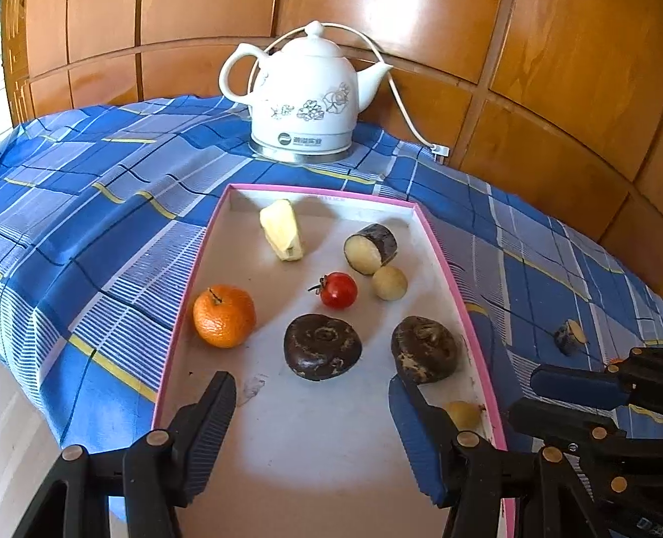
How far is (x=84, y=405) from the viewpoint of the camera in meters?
0.136

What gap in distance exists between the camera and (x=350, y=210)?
30.0 cm

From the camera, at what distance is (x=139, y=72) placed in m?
0.547

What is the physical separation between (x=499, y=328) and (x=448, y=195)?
0.707 feet

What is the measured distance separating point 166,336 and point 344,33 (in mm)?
538

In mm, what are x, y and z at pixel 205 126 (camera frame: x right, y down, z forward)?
(-192, -229, 419)

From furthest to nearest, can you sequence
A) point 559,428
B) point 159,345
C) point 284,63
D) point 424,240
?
point 284,63
point 424,240
point 159,345
point 559,428

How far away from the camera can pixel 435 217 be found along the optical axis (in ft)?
1.148

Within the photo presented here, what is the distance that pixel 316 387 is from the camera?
17.5 cm

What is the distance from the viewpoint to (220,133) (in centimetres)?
42.7

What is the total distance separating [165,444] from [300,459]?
101 millimetres

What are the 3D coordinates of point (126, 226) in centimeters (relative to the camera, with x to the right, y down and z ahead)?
(-18.7, -4.4, 23.7)

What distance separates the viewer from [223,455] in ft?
0.444

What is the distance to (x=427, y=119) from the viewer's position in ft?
1.609

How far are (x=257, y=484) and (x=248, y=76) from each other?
66.7 cm

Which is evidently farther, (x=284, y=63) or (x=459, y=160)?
(x=459, y=160)

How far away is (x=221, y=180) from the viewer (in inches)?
13.05

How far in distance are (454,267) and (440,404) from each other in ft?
0.419

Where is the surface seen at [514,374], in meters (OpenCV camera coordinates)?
(0.138, 0.075, 0.190)

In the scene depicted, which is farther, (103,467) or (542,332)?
(542,332)

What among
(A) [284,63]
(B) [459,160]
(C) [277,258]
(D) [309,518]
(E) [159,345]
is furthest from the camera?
(B) [459,160]

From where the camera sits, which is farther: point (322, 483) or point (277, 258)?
point (277, 258)

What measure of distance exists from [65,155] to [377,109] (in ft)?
1.908
